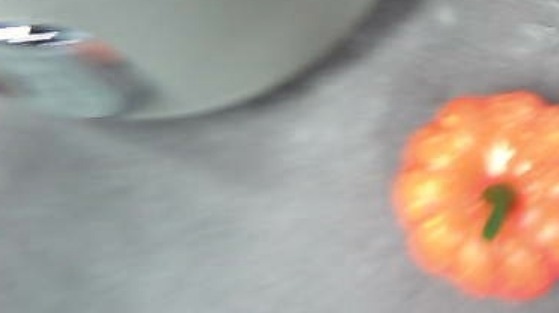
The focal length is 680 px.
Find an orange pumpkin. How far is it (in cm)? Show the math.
Location: (504, 185)
Edges: (471, 292), (533, 94)
Apparent size = sqrt((533 - 471)^2 + (292 - 94)^2) = 207 px
Physical size: about 7.9 cm
Distance = focal length * physical size / apparent size = 680 * 7.9 / 207 = 26.0 cm
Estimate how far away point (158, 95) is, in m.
0.274
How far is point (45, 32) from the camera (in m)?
0.223
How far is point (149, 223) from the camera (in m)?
0.330
